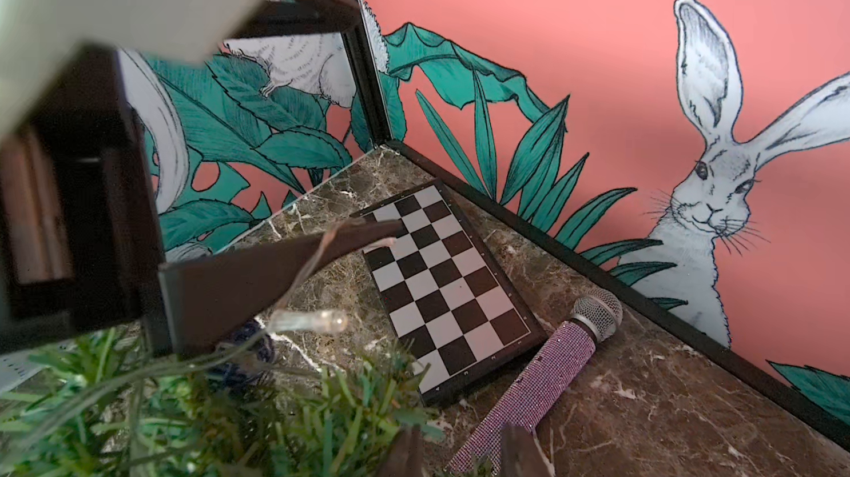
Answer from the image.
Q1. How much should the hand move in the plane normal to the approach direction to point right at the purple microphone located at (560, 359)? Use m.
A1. Move 0.102m right and 0.187m down.

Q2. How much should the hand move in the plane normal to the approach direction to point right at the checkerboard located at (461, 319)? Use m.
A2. It's 0.005m right and 0.186m down in the gripper's frame.

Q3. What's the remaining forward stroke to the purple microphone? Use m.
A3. 0.223m.

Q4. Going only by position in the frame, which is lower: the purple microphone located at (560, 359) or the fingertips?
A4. In the frame, the fingertips appear lower than the purple microphone located at (560, 359).

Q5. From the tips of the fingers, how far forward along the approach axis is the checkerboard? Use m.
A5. Still 0.279m.

